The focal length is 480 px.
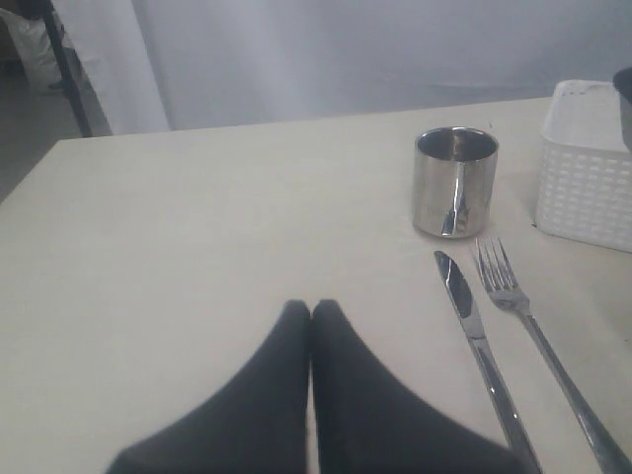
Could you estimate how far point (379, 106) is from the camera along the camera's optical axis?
0.872m

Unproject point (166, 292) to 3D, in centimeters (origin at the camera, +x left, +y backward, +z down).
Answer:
(12.5, -41.1, 6.5)

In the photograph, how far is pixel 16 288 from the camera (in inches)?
17.06

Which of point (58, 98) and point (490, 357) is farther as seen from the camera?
point (58, 98)

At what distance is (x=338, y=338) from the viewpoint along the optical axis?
9.4 cm

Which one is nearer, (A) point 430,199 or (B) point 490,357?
(B) point 490,357

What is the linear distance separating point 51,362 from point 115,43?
0.568 meters

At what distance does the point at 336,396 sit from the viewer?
2.85 inches

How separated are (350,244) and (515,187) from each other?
19.1cm

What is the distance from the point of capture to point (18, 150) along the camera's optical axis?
2314 millimetres

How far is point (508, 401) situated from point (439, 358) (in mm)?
48

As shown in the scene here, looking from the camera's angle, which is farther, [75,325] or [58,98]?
[58,98]

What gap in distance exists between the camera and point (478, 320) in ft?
1.147

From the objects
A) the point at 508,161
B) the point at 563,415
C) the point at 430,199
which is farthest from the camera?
the point at 508,161

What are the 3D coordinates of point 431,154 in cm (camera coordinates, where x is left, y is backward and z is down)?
(-10.7, -44.8, -5.6)

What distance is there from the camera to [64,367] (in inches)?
14.04

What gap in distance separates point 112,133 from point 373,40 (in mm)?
476

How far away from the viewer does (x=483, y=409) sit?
29.4cm

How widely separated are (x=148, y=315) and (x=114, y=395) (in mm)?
72

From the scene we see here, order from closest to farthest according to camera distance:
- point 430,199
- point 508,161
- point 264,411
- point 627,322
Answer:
1. point 264,411
2. point 627,322
3. point 430,199
4. point 508,161

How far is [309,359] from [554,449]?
0.246 metres

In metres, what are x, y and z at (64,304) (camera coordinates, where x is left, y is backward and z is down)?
(0.209, -0.411, 0.075)

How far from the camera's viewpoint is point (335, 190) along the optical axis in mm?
527
